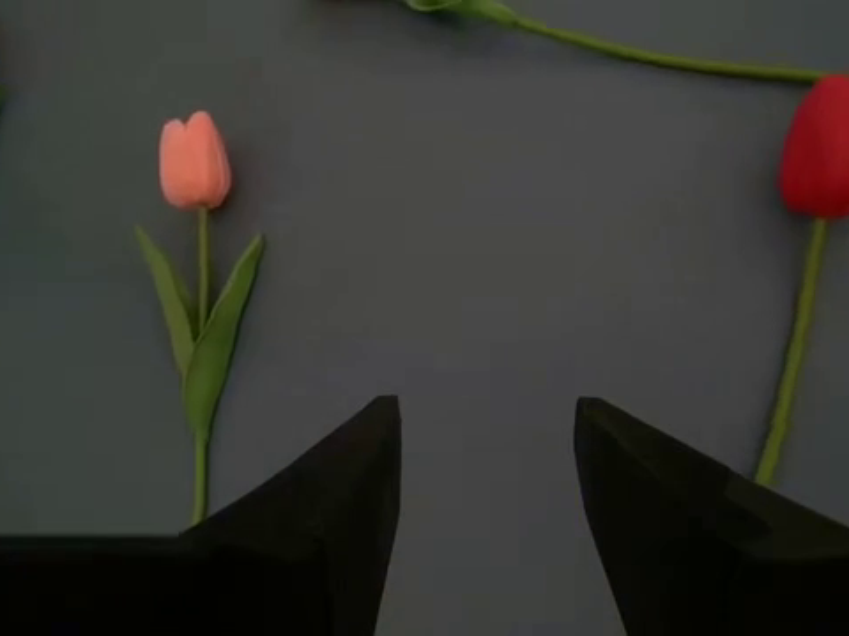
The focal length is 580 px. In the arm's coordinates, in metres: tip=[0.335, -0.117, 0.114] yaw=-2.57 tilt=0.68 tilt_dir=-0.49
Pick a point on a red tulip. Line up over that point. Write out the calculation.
Red tulip: at (844, 142)
Where the gripper would land: (580, 432)
Gap right in the picture ≈ 0.089 m
Gap up in the picture ≈ 0.087 m
Picture right, in the arm's axes = (cos(yaw), sin(yaw)) = (cos(-2.57), sin(-2.57)) = (-0.841, -0.541)
Picture up, in the arm's axes = (-sin(yaw), cos(yaw)) = (0.541, -0.841)
Move = gap right × picture right + gap up × picture up = 0.089 × (-0.841, -0.541) + 0.087 × (0.541, -0.841) = (-0.028, -0.121) m
New position = tip + move = (0.335, -0.117) + (-0.028, -0.121) = (0.307, -0.238) m
Length of the move = √((-0.028)² + (-0.121)²) = 0.124 m
Lined up before the move (within 0.02 m)? 0.124 ≥ 0.02, so no
